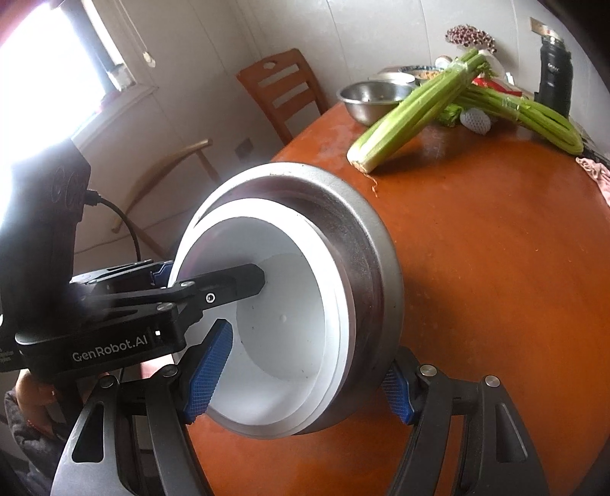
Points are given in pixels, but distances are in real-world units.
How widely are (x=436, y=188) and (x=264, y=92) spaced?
2.822 ft

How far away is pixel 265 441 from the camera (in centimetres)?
16.0

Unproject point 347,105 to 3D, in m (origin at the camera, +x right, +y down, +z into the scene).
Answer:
(0.088, -0.293, 0.365)

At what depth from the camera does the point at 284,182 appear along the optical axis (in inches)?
4.73

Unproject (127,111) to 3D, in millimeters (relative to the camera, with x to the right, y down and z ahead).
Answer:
(-639, -556, 557)

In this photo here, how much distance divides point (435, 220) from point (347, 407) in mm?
225

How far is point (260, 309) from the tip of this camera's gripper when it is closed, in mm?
26

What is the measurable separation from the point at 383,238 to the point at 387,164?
0.27m

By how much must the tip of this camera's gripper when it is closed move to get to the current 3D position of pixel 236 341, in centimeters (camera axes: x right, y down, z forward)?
(-4.0, 1.2, 0.6)

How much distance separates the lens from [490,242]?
196 mm

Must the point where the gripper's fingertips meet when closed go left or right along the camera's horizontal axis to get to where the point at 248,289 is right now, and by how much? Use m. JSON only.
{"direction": "left", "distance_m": 0.030}

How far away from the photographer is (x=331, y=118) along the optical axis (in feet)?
1.45

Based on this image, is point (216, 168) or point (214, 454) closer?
point (214, 454)

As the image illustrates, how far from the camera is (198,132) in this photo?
2.811 feet

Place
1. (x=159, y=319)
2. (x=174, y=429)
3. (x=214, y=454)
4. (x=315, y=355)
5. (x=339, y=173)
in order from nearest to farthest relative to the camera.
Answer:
(x=174, y=429), (x=159, y=319), (x=315, y=355), (x=214, y=454), (x=339, y=173)

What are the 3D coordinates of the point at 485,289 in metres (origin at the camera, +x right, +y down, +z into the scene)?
(0.177, 0.026, 0.174)

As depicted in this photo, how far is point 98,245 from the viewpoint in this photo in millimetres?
628

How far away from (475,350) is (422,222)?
0.490 feet

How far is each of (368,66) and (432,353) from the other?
1.15 meters

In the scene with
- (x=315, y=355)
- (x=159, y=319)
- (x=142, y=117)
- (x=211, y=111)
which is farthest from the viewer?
(x=211, y=111)

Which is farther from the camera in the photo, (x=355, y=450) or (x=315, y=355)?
(x=355, y=450)

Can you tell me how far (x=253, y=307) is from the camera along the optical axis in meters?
0.14

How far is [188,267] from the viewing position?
12.1cm

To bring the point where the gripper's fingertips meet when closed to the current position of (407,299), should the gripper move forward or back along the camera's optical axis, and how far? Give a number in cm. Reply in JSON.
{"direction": "forward", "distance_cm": 6.9}

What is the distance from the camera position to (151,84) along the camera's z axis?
57.8 cm

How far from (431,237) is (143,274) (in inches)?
10.36

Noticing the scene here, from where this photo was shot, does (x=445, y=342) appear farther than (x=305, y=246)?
Yes
